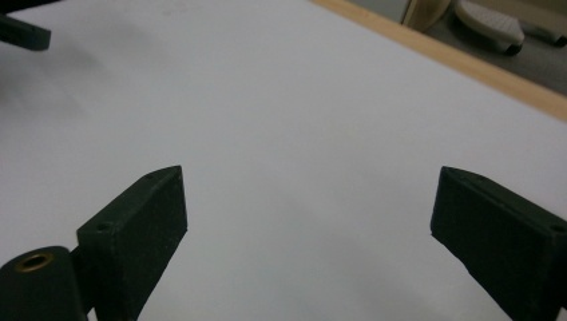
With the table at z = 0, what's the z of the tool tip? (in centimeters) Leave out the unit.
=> 11.1
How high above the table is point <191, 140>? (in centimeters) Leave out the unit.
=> 0.0
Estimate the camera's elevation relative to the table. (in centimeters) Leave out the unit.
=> 20.3
